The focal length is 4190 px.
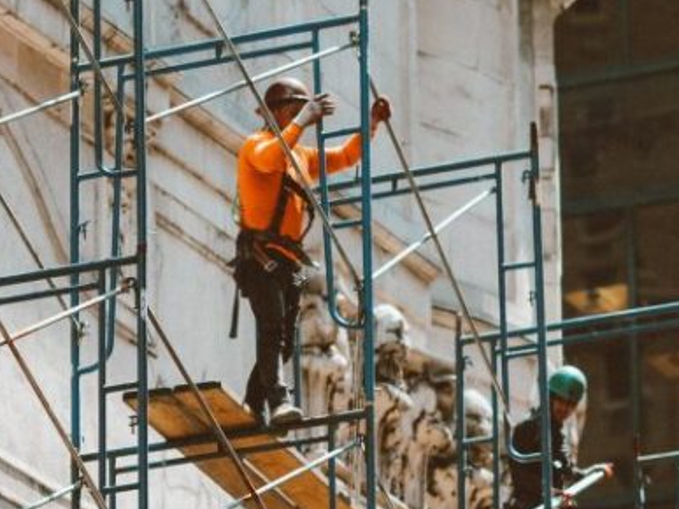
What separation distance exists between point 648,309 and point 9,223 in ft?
12.3

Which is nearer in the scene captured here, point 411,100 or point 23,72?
point 23,72

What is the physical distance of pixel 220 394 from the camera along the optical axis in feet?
68.6

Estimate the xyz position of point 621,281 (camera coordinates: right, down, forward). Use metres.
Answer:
(3.56, 0.34, 52.83)

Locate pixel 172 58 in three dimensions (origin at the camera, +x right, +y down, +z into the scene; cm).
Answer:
(-106, -124, 2656)

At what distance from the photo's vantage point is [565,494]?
75.9 feet

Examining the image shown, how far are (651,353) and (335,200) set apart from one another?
2900cm

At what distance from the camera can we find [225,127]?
2663 centimetres

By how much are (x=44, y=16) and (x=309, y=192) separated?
12.7 feet

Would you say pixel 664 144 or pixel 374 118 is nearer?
pixel 374 118

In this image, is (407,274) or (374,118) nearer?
(374,118)

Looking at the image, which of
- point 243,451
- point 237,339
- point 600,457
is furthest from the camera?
point 600,457

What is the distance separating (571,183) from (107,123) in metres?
28.3

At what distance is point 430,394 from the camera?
29622 mm

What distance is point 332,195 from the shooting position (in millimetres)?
27485

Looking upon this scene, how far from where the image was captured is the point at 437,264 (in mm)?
30714

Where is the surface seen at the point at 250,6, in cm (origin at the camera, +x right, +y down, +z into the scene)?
(-60, -167, 2813)

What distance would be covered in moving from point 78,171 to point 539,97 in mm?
11417

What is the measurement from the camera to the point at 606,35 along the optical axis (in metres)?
53.5

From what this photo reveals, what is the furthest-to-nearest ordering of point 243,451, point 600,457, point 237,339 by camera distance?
point 600,457, point 237,339, point 243,451

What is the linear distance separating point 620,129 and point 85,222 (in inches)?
1212

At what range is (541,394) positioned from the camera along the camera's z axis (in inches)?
901

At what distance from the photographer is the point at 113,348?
904 inches
